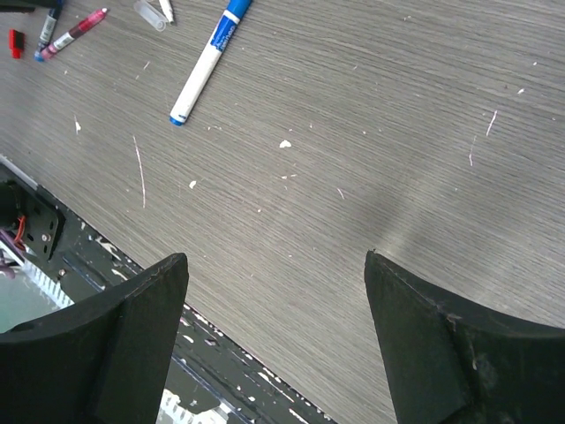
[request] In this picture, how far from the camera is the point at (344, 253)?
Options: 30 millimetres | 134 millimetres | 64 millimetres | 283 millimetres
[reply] 283 millimetres
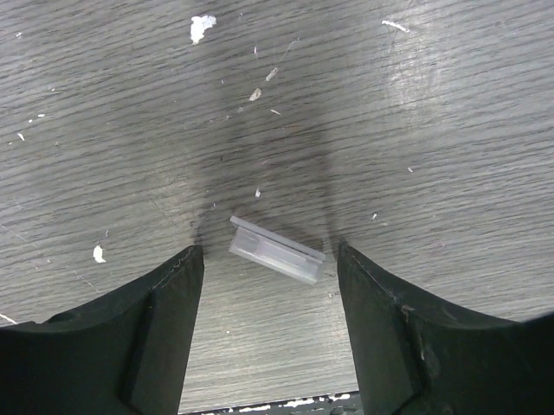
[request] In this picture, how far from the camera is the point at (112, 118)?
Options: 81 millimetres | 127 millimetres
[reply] 127 millimetres
